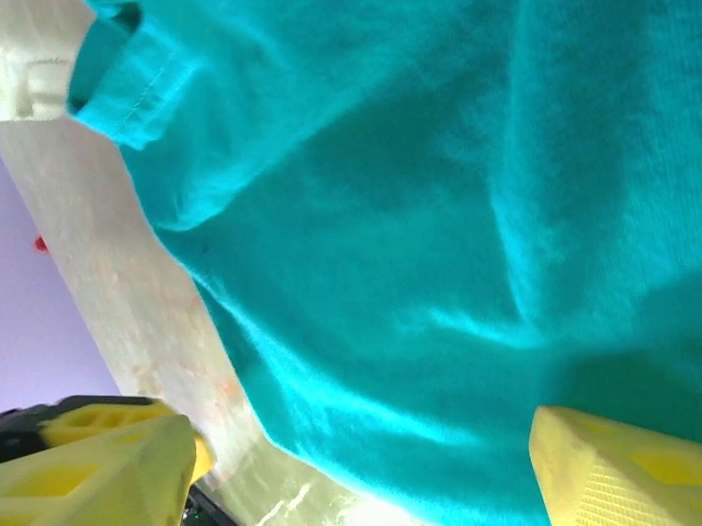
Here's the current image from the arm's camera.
Horizontally, the teal cloth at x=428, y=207 is offset from the gripper to the right.
The range from the camera to the teal cloth is 10 cm.
In the gripper frame, the vertical correction needed to align with the teal cloth is 4 cm up.
